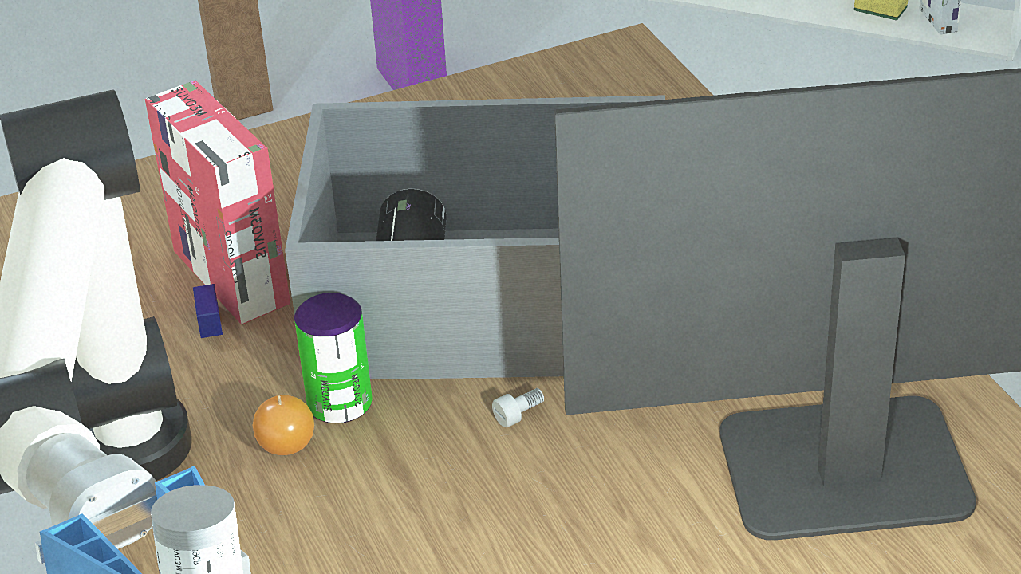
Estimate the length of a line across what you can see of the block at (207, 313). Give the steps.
Physical size ≈ 5.7 cm
Endpoints: (203, 285), (211, 335)
Size in pixels = sqrt((211 - 203)^2 + (335 - 285)^2) = 51 px
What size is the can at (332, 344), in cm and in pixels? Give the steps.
Physical size ≈ 13.4 cm
Endpoints: (325, 293), (343, 423)
Size in pixels = sqrt((343 - 325)^2 + (423 - 293)^2) = 131 px
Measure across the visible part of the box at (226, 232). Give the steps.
Physical size ≈ 26.0 cm
Endpoints: (198, 83), (244, 323)
Size in pixels = sqrt((244 - 198)^2 + (323 - 83)^2) = 244 px
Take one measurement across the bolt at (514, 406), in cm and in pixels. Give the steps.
Physical size ≈ 5.3 cm
Endpoints: (495, 416), (541, 393)
Size in pixels = sqrt((541 - 495)^2 + (416 - 393)^2) = 51 px
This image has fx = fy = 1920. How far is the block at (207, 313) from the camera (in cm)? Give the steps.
Distance = focal length * physical size / size in pixels = 1920 * 5.7 / 51 = 214.6 cm
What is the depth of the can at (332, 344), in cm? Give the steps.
Distance = focal length * physical size / size in pixels = 1920 * 13.4 / 131 = 196.4 cm
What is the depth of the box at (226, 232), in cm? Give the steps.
Distance = focal length * physical size / size in pixels = 1920 * 26.0 / 244 = 204.6 cm
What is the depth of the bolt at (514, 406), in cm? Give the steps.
Distance = focal length * physical size / size in pixels = 1920 * 5.3 / 51 = 199.5 cm
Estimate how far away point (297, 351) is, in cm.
201.8
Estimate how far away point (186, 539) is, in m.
1.233
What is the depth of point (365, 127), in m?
2.082
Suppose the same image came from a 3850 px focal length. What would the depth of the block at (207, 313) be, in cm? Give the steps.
Distance = focal length * physical size / size in pixels = 3850 * 5.7 / 51 = 430.3 cm
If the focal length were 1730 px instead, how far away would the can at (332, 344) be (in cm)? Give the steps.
Distance = focal length * physical size / size in pixels = 1730 * 13.4 / 131 = 177.0 cm
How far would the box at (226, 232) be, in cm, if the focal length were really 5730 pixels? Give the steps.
Distance = focal length * physical size / size in pixels = 5730 * 26.0 / 244 = 610.6 cm
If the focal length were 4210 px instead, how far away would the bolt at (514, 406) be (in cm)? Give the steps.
Distance = focal length * physical size / size in pixels = 4210 * 5.3 / 51 = 437.5 cm
